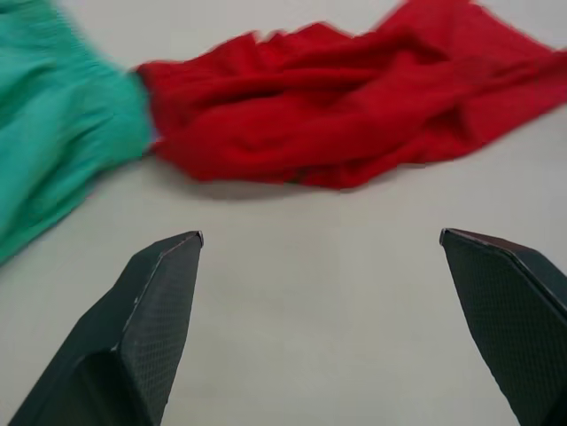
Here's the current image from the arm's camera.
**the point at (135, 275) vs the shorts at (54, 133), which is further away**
the shorts at (54, 133)

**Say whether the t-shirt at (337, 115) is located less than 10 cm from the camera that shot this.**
no

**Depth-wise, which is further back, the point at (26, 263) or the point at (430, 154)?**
the point at (430, 154)

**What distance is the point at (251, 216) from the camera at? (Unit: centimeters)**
20.5 cm

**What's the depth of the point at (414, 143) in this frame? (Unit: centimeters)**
22.8 cm

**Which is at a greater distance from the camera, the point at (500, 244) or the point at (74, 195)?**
the point at (74, 195)

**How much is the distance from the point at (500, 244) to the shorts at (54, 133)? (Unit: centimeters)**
21.1 cm

